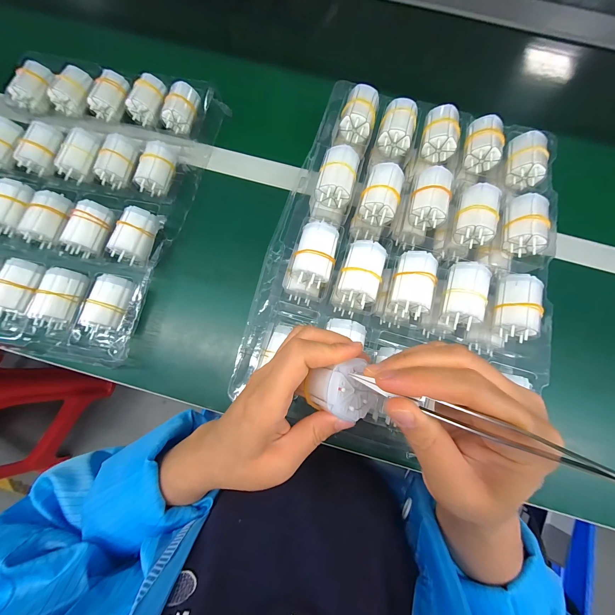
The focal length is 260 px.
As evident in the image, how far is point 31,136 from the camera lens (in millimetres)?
318

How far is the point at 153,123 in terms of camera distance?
36.1cm

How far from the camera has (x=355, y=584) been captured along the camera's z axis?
165mm

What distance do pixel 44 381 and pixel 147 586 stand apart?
760 mm

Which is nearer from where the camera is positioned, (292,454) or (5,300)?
(292,454)

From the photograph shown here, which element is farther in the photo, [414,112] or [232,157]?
[232,157]

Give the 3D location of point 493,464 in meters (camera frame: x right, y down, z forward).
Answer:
(0.091, 0.077, 0.129)

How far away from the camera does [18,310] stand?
10.72 inches

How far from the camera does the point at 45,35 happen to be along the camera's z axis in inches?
24.92

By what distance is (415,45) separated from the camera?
1.00m

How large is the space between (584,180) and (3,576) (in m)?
1.66

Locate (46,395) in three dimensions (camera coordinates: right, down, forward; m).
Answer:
(-0.650, 0.219, 0.660)

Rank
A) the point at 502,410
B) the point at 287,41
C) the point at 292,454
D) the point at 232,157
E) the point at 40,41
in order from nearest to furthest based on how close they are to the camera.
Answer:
the point at 502,410 < the point at 292,454 < the point at 232,157 < the point at 40,41 < the point at 287,41

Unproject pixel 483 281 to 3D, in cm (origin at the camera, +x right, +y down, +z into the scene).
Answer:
(17.2, -2.5, 25.8)

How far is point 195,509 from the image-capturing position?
0.653 ft

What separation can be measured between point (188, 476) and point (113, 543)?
0.07 meters

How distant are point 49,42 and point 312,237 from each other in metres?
0.91

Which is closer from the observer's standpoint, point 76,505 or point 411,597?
point 411,597

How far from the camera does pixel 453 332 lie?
29.0 centimetres

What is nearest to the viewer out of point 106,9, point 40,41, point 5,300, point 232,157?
point 5,300

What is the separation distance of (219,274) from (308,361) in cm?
22.5

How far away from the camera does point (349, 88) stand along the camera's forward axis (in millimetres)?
335

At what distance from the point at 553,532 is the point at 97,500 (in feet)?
2.31
